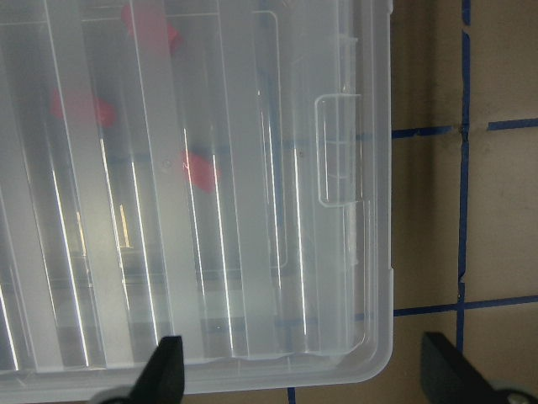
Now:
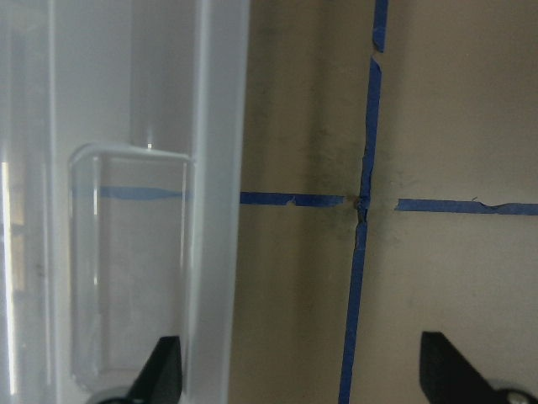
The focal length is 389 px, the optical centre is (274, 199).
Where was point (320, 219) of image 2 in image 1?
[437, 143]
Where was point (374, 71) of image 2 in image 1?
[465, 39]
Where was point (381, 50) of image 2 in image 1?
[468, 24]
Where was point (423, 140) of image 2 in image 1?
[501, 80]
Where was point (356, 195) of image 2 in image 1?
[460, 123]
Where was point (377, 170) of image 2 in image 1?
[472, 105]
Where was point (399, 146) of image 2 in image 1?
[486, 86]
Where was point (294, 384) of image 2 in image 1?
[428, 257]
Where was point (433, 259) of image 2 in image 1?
[515, 161]
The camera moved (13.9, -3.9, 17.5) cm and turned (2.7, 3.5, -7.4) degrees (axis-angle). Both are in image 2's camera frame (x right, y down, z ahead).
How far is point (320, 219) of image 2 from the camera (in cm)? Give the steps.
Same point in image 1: (437, 143)
Lens distortion: small
With the camera's turn undone = (437, 143) rotated by (-2.7, -3.5, 7.4) degrees = (414, 182)
Shift in x = 414 - 320 = 94 px
Pixels from centre = 414 - 274 = 140 px
Depth = (focal length · move right - pixels from centre · move ahead) / shift = (389 · 13.9 - 140 · 17.5) / 94 = (5407.1 - 2450) / 94 = 2957.1 / 94 = 31.5 cm
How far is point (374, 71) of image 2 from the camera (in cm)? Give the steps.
Same point in image 1: (465, 39)
Lens distortion: small
With the camera's turn undone = (465, 39) rotated by (-2.7, -3.5, 7.4) degrees = (450, 87)
Shift in x = 450 - 374 = 76 px
Pixels from centre = 450 - 274 = 176 px
Depth = (focal length · move right - pixels from centre · move ahead) / shift = (389 · 13.9 - 176 · 17.5) / 76 = (5407.1 - 3080) / 76 = 2327.1 / 76 = 30.6 cm
